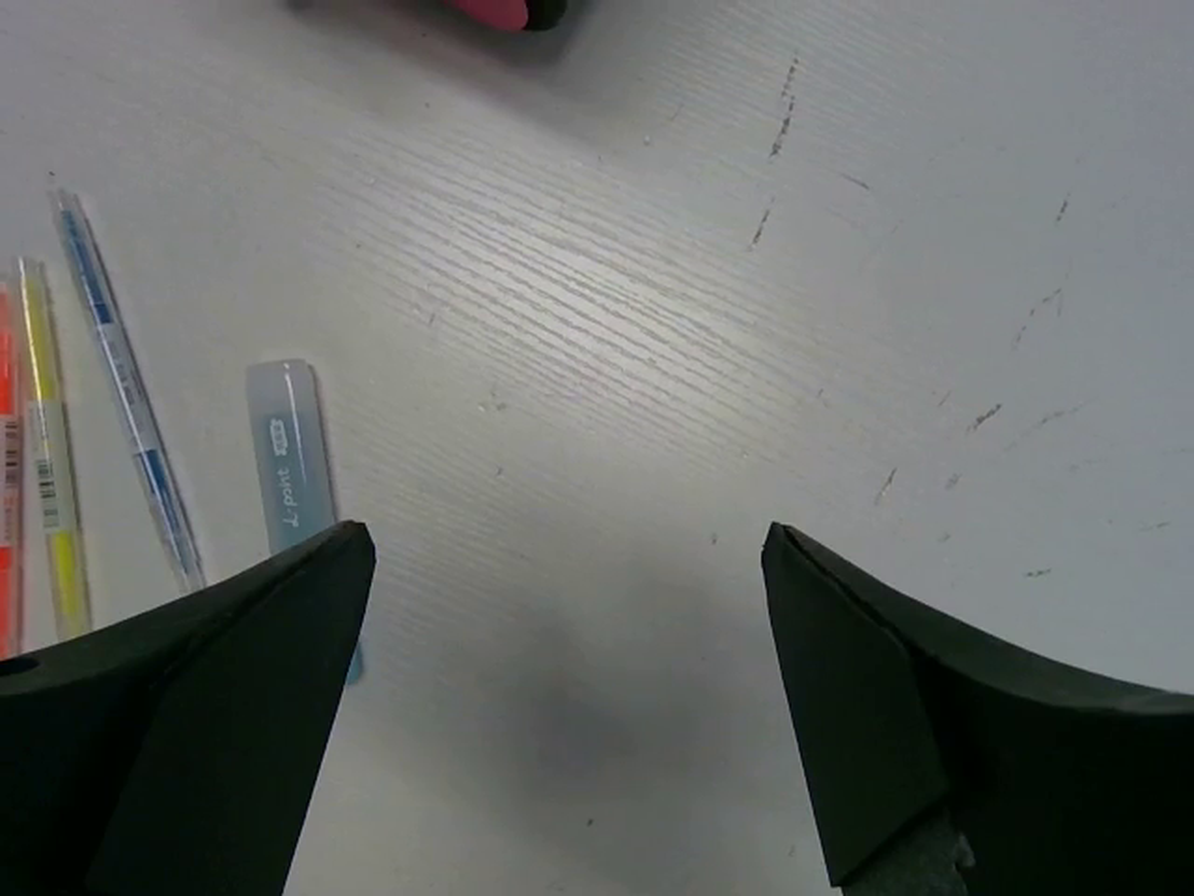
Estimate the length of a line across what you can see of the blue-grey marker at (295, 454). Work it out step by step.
Actual size ≈ 2.5 cm
Endpoints: (257, 460), (324, 450)
Apparent size = √((324 - 257)² + (460 - 450)²) = 68 px
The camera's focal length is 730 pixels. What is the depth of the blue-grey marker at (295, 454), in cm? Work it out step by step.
Distance from the camera = focal length × actual size / apparent size = 730 × 2.5 / 68 = 26.8 cm
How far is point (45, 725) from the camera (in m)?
0.062
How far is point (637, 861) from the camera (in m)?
0.270
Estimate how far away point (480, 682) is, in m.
0.269
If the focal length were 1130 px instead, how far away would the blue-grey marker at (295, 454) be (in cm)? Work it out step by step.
Distance from the camera = focal length × actual size / apparent size = 1130 × 2.5 / 68 = 41.5 cm
